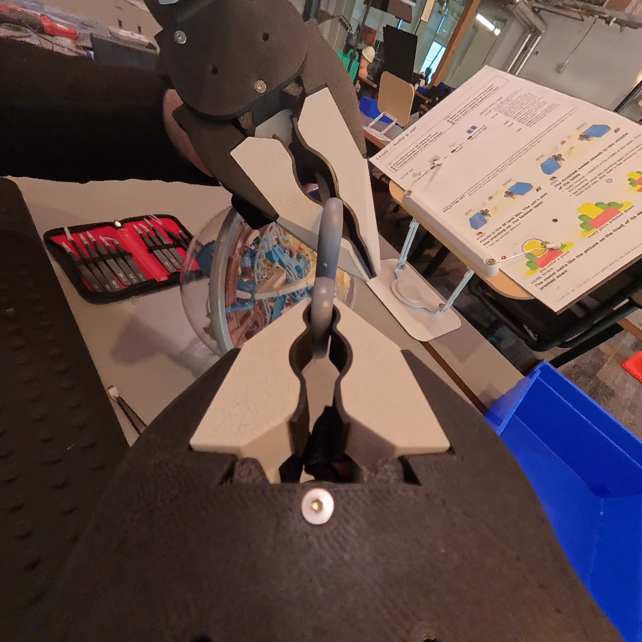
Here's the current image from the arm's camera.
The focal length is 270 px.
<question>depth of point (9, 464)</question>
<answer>213 millimeters, roughly.</answer>
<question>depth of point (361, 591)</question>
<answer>40 millimeters, roughly.</answer>
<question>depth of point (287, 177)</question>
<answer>144 millimeters, roughly.</answer>
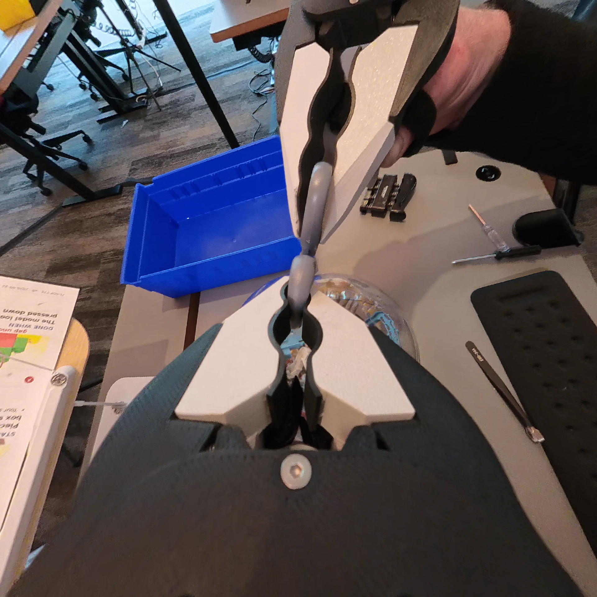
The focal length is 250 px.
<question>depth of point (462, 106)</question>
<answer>172 millimeters, roughly.</answer>
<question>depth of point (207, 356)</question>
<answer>80 millimeters, roughly.</answer>
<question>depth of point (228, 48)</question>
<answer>2338 millimeters, roughly.</answer>
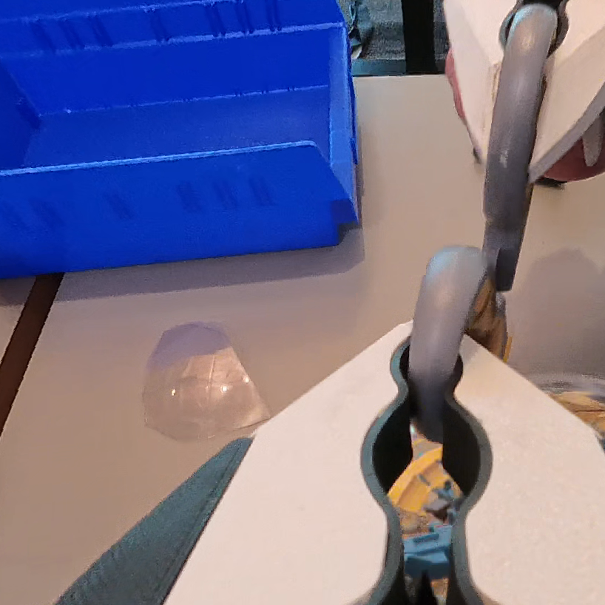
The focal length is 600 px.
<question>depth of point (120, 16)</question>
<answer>545 millimeters, roughly.</answer>
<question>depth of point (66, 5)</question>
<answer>546 millimeters, roughly.</answer>
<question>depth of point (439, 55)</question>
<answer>1907 millimeters, roughly.</answer>
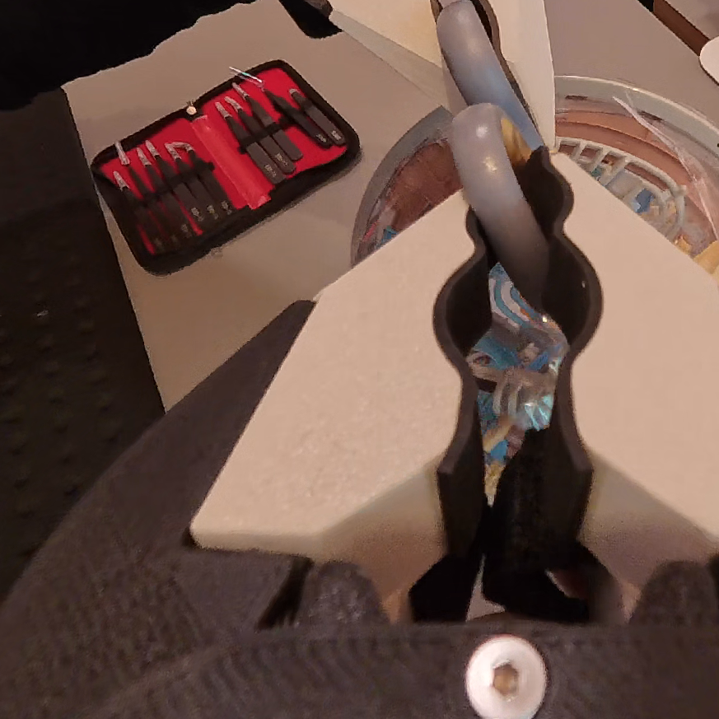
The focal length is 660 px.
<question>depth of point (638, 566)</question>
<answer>71 millimeters, roughly.</answer>
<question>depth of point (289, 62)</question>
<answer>609 millimeters, roughly.</answer>
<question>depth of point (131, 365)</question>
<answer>474 millimeters, roughly.</answer>
